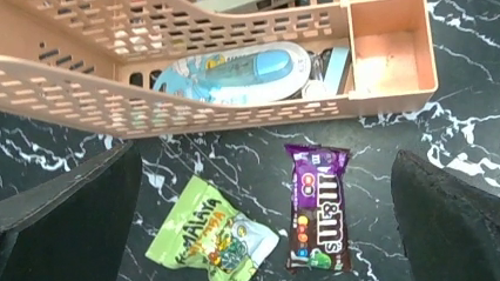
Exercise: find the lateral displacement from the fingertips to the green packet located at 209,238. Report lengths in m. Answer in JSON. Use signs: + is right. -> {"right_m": -0.055}
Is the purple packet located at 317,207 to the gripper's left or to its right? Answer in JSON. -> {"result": "right"}
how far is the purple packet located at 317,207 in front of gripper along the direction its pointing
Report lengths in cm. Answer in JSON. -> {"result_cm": 11.4}
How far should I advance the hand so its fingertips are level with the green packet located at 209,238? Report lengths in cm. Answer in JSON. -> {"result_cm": 9.9}
